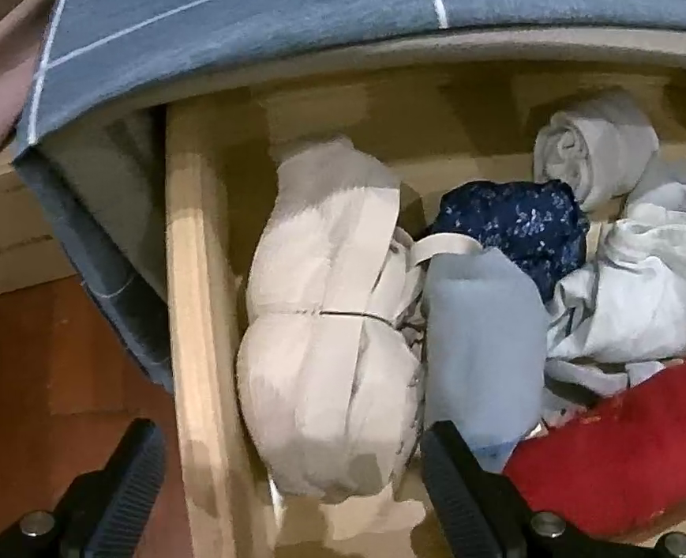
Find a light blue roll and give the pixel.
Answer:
[482,351]

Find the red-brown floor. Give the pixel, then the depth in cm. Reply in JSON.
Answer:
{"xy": [1, 382], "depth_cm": 53.7}

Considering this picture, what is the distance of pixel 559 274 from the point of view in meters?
0.224

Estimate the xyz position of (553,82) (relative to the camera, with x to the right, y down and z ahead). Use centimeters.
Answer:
(15.6, -14.2, 31.1)

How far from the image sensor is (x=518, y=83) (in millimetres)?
310

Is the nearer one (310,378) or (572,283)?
(310,378)

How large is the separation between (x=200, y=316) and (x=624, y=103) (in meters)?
0.275

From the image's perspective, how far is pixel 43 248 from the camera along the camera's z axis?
51.6 cm

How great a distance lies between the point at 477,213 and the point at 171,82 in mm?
158

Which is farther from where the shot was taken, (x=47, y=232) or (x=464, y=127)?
(x=47, y=232)

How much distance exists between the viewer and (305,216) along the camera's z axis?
189 mm

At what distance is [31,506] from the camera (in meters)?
0.474

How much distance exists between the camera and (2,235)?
0.464m

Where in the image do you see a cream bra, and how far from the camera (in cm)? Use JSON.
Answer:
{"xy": [328, 327], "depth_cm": 16.8}

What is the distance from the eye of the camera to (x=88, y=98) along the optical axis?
12.7cm

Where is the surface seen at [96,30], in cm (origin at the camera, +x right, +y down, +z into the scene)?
(-8.6, -9.0, 14.2)

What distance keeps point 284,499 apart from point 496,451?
0.107 m

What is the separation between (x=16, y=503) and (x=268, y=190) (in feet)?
1.783

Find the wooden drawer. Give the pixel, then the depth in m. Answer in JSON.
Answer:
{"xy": [194, 256], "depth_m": 0.183}

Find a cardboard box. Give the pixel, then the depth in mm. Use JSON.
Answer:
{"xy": [1, 240], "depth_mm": 472}

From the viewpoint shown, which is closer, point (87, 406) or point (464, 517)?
point (464, 517)

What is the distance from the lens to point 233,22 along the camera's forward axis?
0.136 metres
